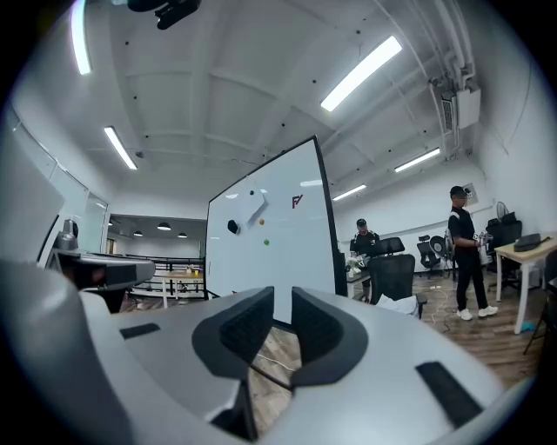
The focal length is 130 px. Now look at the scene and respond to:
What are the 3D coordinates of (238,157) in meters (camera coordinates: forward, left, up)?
(3.523, 1.241, 1.885)

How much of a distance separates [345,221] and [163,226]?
7.067 m

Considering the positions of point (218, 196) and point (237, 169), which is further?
point (237, 169)

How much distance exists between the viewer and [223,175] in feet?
13.668

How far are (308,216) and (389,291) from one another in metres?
1.414

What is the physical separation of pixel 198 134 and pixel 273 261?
11.440ft

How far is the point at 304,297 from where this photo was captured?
0.087 m

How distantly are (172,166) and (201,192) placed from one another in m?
1.390

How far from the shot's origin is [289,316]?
51.7 cm

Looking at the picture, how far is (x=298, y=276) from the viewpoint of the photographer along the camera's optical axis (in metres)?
0.530

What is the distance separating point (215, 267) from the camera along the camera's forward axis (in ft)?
3.285

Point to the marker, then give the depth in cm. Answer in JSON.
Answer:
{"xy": [258, 211], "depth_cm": 76.8}

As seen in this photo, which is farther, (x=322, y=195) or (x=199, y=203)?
(x=199, y=203)

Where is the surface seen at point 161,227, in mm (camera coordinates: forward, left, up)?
(3902, 4478, -199)

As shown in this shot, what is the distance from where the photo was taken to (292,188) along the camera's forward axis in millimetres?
634

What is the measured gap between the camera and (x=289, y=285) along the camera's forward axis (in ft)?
1.804

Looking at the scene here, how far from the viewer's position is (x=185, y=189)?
3.489 m

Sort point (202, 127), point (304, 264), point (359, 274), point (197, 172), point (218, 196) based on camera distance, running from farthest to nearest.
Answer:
point (197, 172)
point (202, 127)
point (359, 274)
point (218, 196)
point (304, 264)
